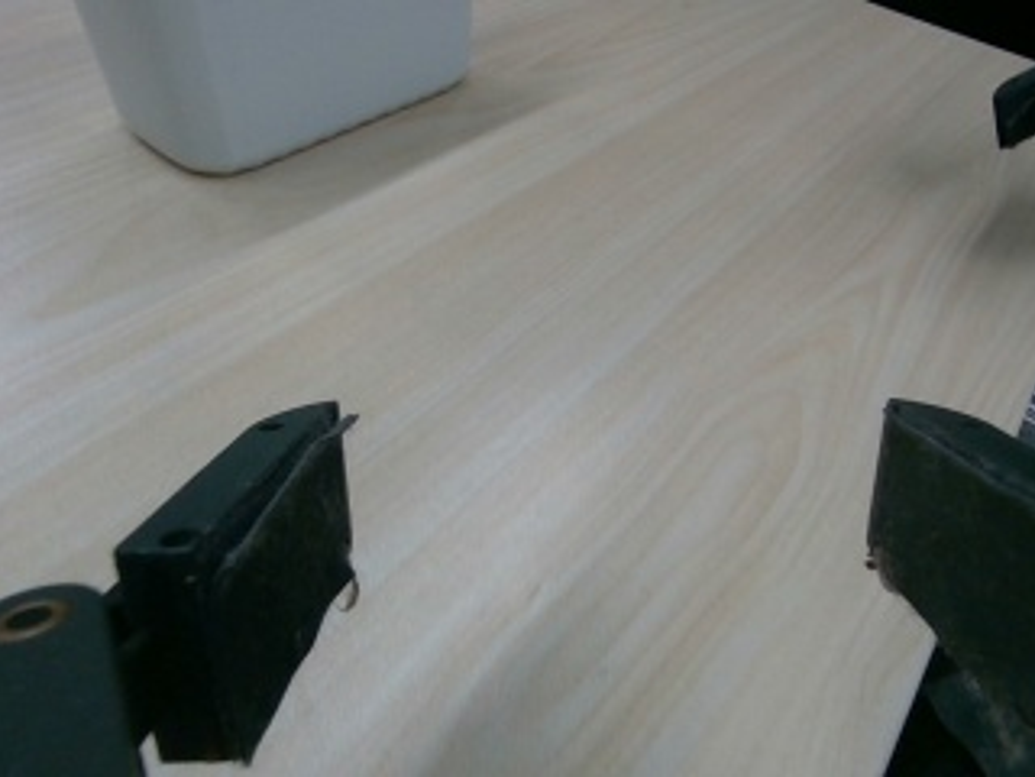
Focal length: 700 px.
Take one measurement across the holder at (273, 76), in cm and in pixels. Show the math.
Actual span ≈ 13.2 cm
Edges: (108, 87), (451, 87)
Apparent span = 451 - 108 = 343 px
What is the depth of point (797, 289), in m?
0.258
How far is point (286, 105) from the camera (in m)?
0.252
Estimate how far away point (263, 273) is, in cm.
22.6
